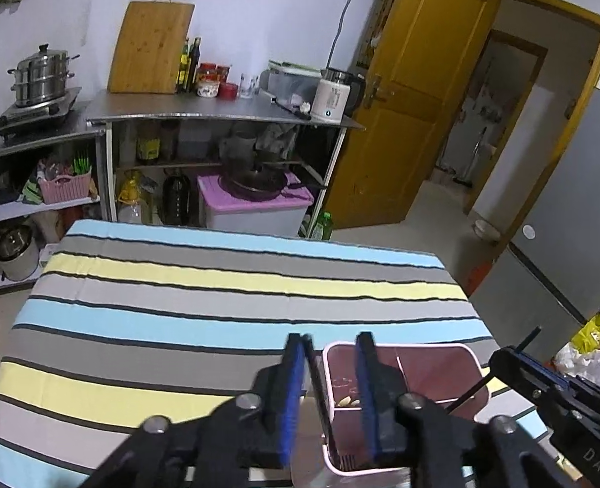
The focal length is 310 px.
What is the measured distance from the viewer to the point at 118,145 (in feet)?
3.701

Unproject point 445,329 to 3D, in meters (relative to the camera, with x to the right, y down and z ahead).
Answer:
(0.234, 0.137, 0.443)

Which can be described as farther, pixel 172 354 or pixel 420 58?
pixel 420 58

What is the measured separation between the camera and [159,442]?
6.1 centimetres

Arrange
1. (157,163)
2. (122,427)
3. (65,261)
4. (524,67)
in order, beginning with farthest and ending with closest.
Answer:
(524,67)
(157,163)
(65,261)
(122,427)

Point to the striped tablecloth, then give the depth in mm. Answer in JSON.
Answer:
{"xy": [193, 299], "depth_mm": 386}

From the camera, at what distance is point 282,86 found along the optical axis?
1324 millimetres

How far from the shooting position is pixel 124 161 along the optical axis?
119.8 centimetres

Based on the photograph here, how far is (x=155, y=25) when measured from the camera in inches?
38.18

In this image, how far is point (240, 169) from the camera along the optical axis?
1.370 meters

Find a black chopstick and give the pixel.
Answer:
(320,394)

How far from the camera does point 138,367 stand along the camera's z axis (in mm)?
285

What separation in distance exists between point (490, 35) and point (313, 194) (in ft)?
9.176

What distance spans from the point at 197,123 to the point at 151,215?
1.687ft

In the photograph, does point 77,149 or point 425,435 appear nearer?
point 425,435

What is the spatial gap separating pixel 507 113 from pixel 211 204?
3636mm

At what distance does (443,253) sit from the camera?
6.763 feet

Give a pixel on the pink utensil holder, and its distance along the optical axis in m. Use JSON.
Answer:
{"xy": [432, 354], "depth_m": 0.243}

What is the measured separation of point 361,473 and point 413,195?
217.5cm

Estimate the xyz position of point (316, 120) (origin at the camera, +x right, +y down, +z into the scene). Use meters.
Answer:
(0.062, -0.526, 1.233)
